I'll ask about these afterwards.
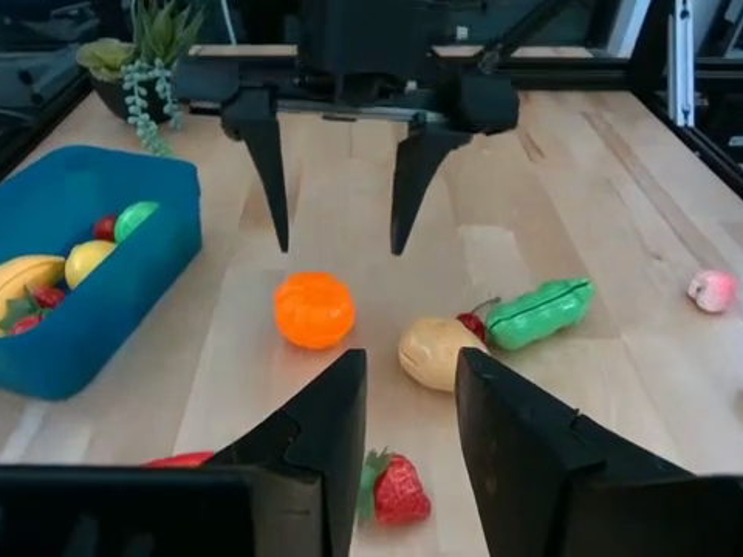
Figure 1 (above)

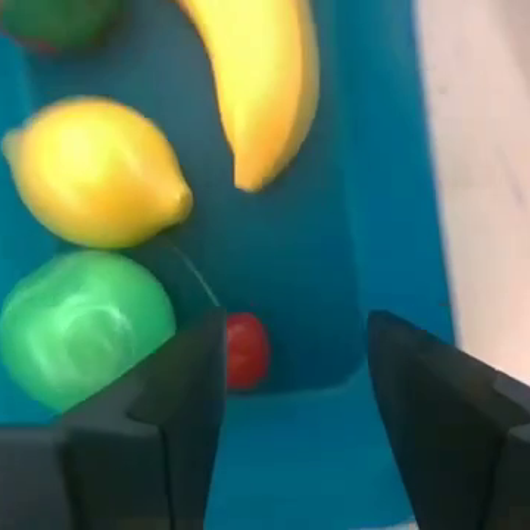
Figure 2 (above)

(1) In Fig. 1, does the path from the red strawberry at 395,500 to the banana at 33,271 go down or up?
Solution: up
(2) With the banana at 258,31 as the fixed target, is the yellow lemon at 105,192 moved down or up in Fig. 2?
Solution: up
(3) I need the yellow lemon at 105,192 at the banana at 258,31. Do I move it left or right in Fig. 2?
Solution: right
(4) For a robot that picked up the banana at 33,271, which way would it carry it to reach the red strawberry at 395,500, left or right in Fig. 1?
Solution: right
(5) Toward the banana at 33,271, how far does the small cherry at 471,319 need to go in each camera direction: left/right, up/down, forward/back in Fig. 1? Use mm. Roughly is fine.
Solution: 294 millimetres left / 31 millimetres up / 15 millimetres forward
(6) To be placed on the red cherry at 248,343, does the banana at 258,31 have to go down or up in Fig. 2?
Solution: down
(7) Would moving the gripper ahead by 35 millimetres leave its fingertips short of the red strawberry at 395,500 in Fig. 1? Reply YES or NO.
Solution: YES
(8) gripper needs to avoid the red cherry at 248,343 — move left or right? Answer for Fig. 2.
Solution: right
